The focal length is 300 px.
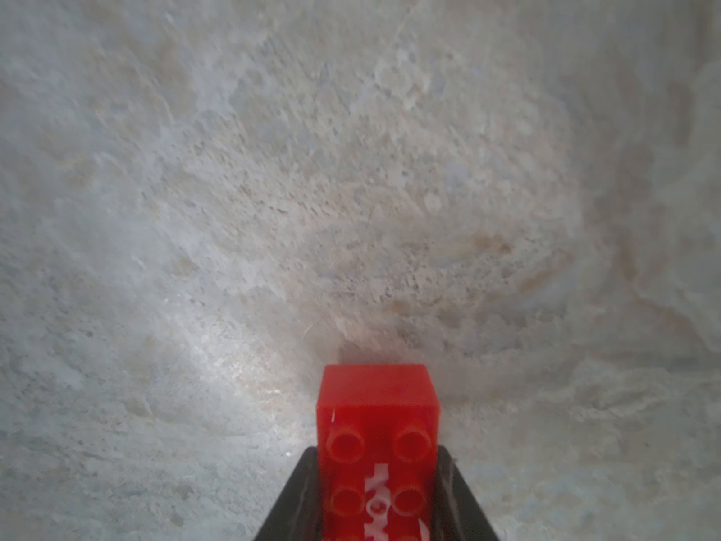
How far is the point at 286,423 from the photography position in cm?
10.5

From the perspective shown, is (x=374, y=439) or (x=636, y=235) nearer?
(x=374, y=439)

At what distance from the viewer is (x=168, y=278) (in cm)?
9.6

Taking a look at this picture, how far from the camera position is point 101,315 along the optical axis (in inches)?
3.86

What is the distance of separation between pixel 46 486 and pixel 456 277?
16.1cm

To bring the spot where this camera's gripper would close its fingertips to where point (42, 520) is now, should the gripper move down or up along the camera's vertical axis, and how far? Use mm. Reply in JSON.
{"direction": "down", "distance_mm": 31}

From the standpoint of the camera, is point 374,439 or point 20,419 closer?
point 374,439

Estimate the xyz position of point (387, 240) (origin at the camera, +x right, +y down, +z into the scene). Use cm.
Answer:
(0.9, -0.8, 9.5)

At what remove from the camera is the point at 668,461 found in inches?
4.47

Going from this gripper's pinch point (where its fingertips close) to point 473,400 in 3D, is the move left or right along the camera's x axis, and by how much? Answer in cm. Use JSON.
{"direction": "right", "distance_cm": 3.7}

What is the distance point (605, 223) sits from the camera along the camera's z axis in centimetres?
9.5

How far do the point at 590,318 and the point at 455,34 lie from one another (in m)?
0.094

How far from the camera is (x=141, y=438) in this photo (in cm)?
10.6

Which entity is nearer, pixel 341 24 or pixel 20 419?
pixel 341 24

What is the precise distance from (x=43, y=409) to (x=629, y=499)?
0.223 m

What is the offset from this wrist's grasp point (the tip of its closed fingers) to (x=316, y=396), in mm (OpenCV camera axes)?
(-20, -15, 11)

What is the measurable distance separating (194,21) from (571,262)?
0.415 feet

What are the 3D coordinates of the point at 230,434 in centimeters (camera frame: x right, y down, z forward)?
(-4.5, 5.4, 10.6)

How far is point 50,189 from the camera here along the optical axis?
0.091 meters

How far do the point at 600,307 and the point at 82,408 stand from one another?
179mm

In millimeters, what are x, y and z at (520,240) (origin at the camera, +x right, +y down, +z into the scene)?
(51, -9, 96)

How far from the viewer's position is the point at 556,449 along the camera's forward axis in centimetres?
11.1

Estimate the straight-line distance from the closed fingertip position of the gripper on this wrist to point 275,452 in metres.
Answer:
0.039

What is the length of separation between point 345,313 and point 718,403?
0.147 m

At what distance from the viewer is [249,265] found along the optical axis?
0.096m
